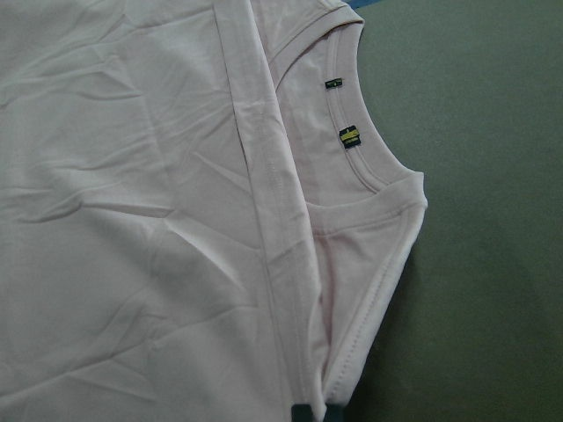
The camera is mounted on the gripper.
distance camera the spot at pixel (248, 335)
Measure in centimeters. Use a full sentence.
The distance between the lens and the spot at pixel (248, 335) is 24.4 cm.
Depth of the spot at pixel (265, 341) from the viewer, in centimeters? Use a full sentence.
From where the picture was taken, the spot at pixel (265, 341) is about 24.1 cm away.
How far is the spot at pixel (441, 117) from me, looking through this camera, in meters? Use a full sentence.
The distance between the lens and the spot at pixel (441, 117) is 0.270 m.
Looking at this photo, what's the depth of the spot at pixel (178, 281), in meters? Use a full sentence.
Along the camera's viewing axis, the spot at pixel (178, 281) is 0.269 m out.
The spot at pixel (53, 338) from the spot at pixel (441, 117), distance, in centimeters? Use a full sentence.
The spot at pixel (53, 338) and the spot at pixel (441, 117) are 30.2 cm apart.
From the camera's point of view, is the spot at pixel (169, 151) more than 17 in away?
No
